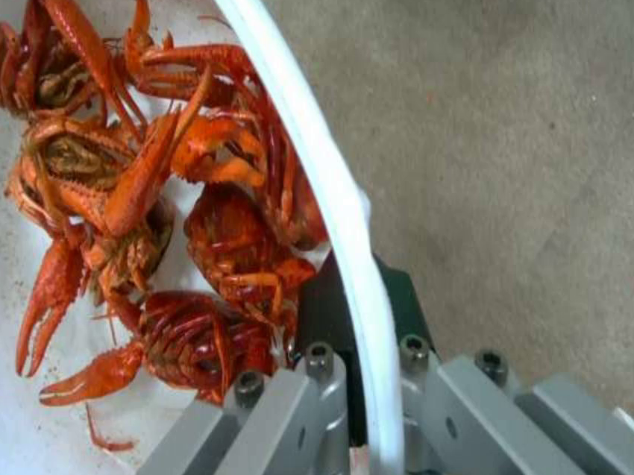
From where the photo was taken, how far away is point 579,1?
0.545 m

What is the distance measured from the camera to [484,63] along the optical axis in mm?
605

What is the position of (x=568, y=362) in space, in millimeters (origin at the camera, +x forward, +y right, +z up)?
(637, 448, -167)

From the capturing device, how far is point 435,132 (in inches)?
25.40

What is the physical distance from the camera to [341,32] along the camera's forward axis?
2.175 ft

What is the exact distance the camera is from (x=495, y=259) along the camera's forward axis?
648mm

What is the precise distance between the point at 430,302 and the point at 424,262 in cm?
5.9

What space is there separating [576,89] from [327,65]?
41.7cm

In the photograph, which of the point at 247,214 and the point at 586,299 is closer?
the point at 247,214

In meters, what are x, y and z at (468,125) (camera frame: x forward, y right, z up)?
(0.626, 0.264, 0.146)

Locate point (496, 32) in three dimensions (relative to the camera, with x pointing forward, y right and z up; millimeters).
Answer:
(592, 297, 254)

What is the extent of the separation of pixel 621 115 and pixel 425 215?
0.319 metres

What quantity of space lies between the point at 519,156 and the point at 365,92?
28.0 cm

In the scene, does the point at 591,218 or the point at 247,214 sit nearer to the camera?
the point at 247,214

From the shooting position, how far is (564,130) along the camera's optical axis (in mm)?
585

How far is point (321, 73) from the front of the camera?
26.76 inches

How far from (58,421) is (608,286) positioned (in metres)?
0.762

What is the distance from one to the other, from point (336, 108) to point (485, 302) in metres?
0.385

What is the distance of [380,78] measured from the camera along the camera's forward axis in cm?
65.8

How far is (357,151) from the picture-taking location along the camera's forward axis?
687mm
